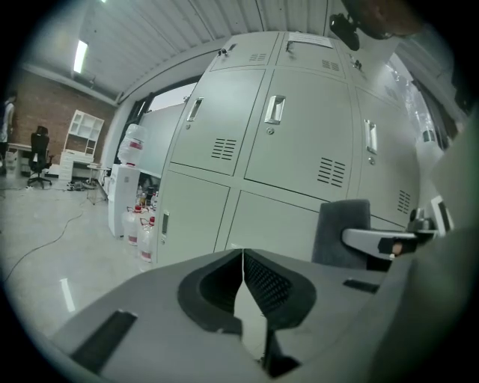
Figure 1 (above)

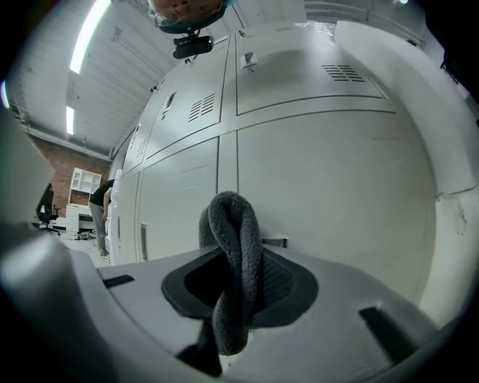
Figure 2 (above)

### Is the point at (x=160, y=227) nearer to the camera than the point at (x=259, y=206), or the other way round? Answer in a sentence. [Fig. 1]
It's the point at (x=259, y=206).

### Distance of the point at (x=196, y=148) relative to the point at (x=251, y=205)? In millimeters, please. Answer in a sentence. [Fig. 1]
It's about 246 mm.

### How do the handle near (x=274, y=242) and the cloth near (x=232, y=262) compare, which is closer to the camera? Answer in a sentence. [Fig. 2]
The cloth is nearer.

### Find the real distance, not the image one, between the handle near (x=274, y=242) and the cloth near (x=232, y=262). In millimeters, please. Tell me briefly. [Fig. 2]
Approximately 52 mm.

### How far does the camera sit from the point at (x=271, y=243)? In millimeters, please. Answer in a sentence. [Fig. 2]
Its depth is about 112 mm.

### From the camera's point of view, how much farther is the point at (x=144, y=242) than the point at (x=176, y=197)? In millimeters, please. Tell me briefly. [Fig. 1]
Roughly 345 mm.

